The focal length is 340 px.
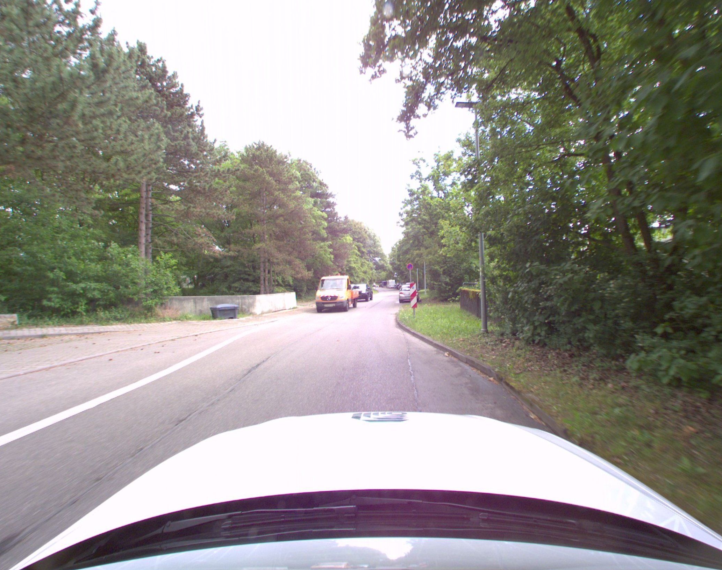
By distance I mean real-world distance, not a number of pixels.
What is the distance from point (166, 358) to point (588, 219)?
8488mm

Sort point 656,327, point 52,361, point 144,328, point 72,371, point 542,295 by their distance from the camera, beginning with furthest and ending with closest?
point 144,328, point 52,361, point 72,371, point 542,295, point 656,327

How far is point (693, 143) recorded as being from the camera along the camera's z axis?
216cm

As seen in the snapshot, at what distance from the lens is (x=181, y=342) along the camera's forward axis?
10.3 m

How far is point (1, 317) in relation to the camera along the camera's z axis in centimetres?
1200

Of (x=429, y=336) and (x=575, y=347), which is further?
(x=429, y=336)

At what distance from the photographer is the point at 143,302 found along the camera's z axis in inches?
623

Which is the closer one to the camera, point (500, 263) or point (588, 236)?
point (588, 236)

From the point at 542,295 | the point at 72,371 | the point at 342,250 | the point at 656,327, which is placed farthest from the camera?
the point at 342,250

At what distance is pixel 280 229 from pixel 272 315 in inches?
419

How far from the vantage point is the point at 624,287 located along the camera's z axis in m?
4.50

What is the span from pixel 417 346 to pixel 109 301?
44.4 ft

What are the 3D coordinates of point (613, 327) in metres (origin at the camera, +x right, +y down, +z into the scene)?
(3.76, 0.63, 4.87)

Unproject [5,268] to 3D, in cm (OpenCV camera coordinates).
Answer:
(-1462, -69, 1461)

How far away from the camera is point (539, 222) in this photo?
5813 mm

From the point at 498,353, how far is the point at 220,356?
6087 mm

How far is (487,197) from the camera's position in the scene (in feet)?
26.3

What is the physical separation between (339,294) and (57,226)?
44.1 ft

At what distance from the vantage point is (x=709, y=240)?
2447 millimetres

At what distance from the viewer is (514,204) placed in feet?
23.6

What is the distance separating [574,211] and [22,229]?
22230 millimetres

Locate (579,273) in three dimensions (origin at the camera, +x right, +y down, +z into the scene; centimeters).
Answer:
(396, -21, 596)

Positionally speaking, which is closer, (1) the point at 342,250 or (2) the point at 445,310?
(2) the point at 445,310
